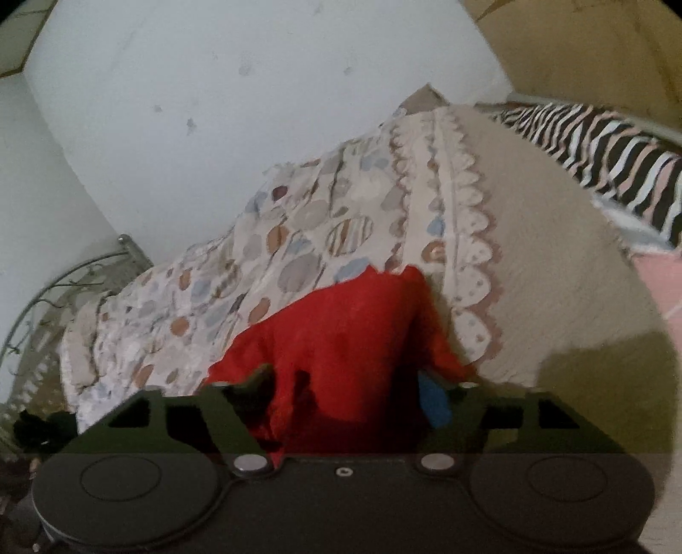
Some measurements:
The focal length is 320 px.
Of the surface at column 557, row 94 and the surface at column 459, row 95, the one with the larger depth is the surface at column 459, row 95.
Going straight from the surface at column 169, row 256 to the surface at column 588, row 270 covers 2.113 m.
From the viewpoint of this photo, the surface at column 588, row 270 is 0.181 m away.
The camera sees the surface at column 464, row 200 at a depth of 0.338 m.
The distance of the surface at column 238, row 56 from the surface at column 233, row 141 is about 0.438 m.
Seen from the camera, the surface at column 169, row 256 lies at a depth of 1.828 m.
